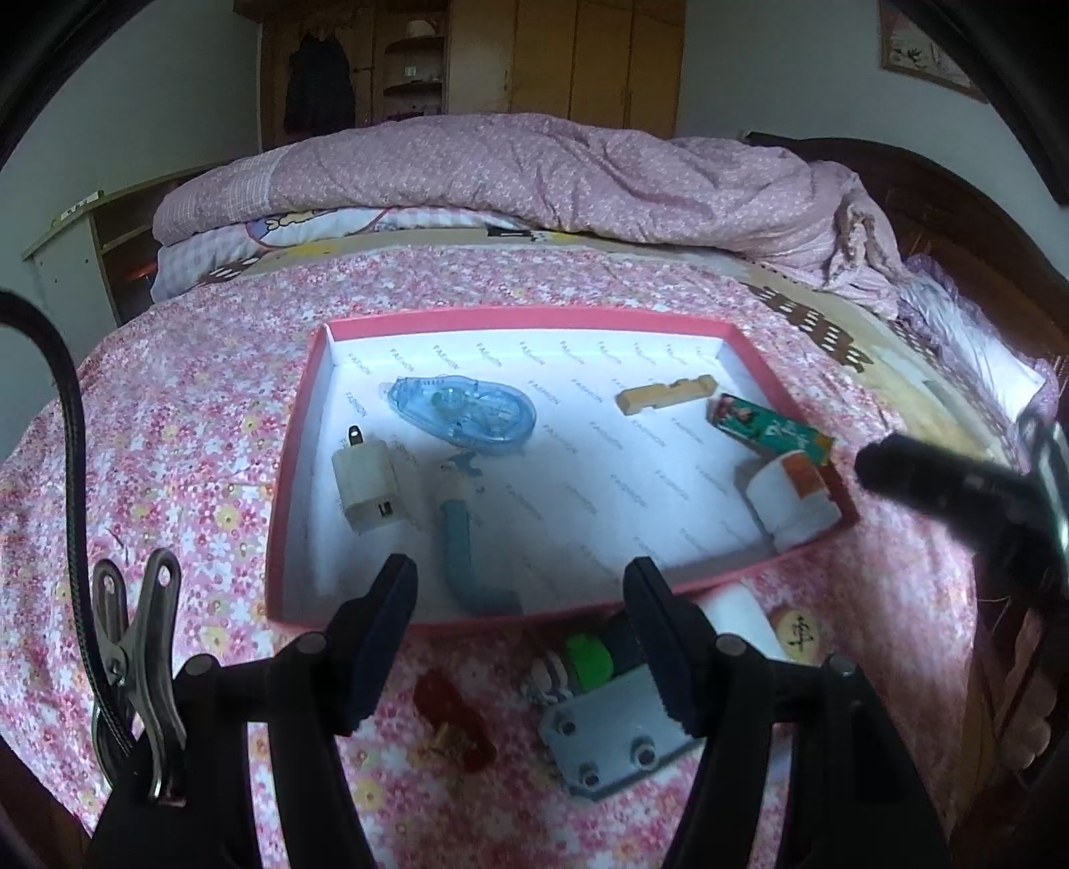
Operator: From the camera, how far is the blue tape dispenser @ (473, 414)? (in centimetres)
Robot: about 20.3 centimetres
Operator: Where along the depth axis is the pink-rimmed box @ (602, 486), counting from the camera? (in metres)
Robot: about 0.200 metres
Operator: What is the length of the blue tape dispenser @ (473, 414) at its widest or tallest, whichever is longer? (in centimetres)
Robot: about 7.8 centimetres
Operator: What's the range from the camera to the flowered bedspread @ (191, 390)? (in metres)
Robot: about 0.218 metres
